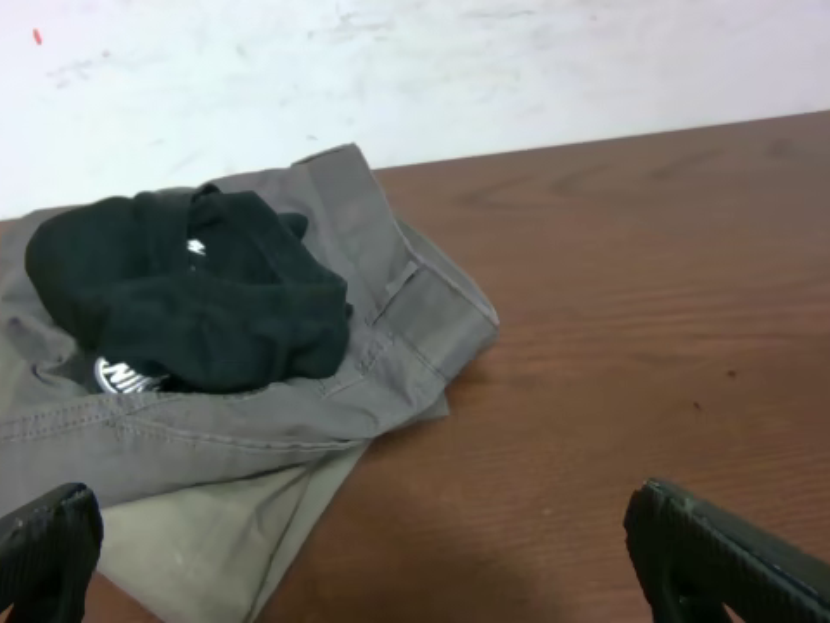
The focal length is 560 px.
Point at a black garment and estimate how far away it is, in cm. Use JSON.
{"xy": [225, 319], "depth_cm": 25.9}
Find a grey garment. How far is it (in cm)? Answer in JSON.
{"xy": [137, 443], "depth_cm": 24.2}
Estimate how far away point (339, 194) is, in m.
0.37
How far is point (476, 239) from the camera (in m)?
0.48
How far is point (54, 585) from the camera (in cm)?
8.3
